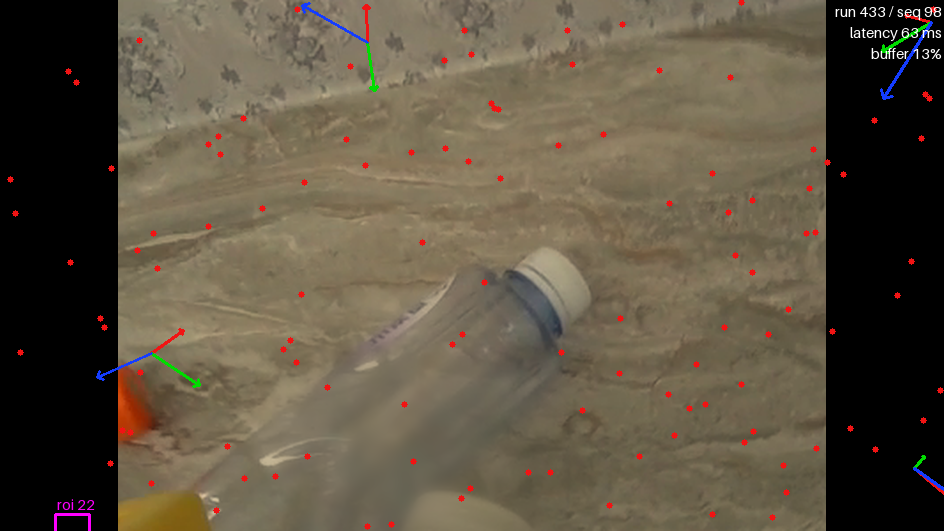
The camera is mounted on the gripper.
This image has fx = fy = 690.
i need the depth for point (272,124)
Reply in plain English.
The camera is separated from point (272,124) by 45.9cm.
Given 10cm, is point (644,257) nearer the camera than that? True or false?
false
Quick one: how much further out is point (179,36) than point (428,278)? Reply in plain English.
The depth of point (179,36) minus the depth of point (428,278) comes out to 13.0cm.
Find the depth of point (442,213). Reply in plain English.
The z-distance from the camera to point (442,213) is 36.5cm.
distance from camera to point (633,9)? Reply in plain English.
Seen from the camera, point (633,9) lies at a depth of 45.1cm.
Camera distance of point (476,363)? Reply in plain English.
From where the picture was taken, point (476,363) is about 25.2cm away.
